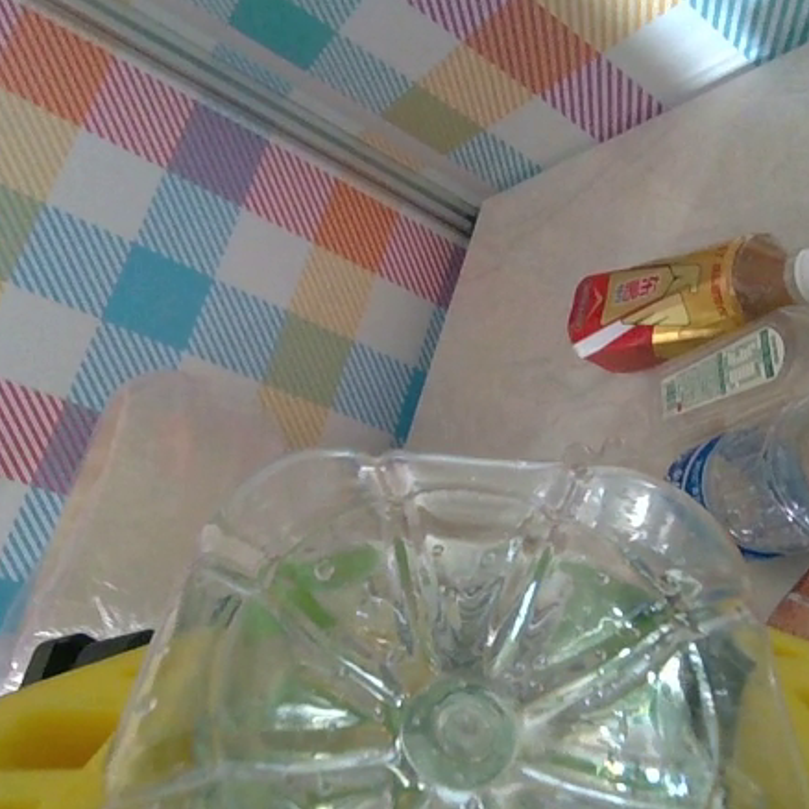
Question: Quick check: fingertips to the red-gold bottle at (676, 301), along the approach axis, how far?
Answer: 344 mm

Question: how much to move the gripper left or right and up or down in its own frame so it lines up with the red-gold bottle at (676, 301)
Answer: 140 mm right, 73 mm down

